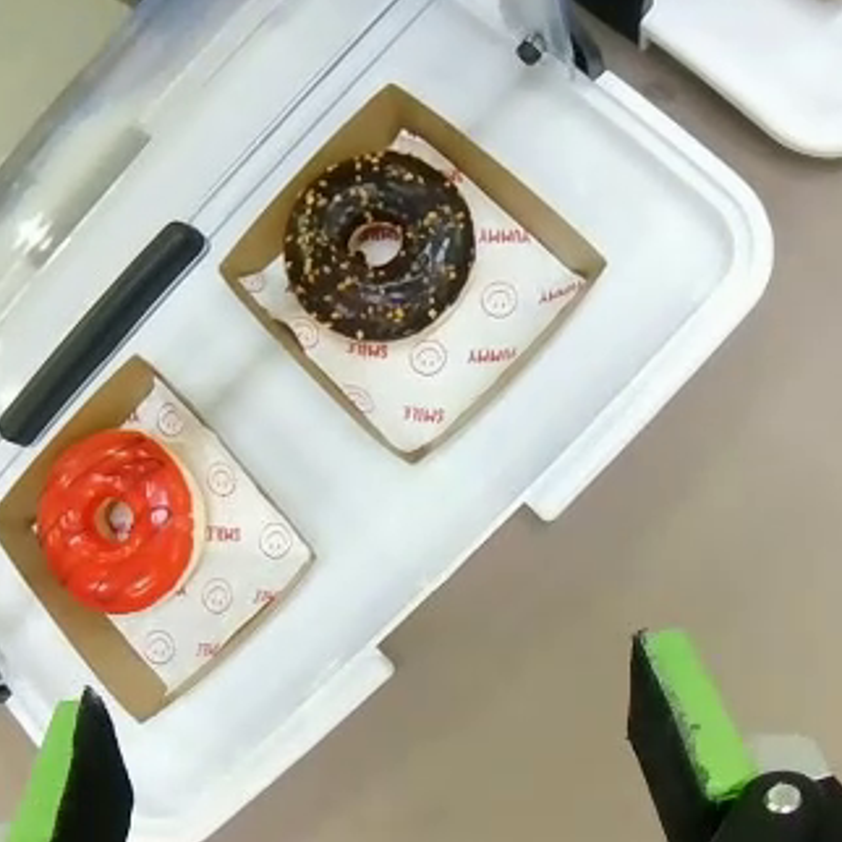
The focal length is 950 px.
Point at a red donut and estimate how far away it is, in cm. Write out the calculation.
Position in the image: (121, 526)
Edge pixels: (79, 443), (158, 599)
Span in the image = sqrt((158 - 79)^2 + (599 - 443)^2) = 175 px
True span: about 8.9 cm
Distance = focal length * true span / span in the image = 950 * 8.9 / 175 = 48.3 cm
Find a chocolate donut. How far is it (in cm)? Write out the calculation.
Position in the image: (377, 304)
Edge pixels: (380, 152), (380, 341)
Span in the image = 341 - 152 = 189 px
True span: about 9.2 cm
Distance = focal length * true span / span in the image = 950 * 9.2 / 189 = 46.2 cm
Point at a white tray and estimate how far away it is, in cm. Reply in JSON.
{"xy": [819, 69], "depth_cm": 40.0}
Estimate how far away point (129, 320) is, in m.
0.298
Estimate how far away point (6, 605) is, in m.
0.506
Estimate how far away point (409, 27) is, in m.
0.464
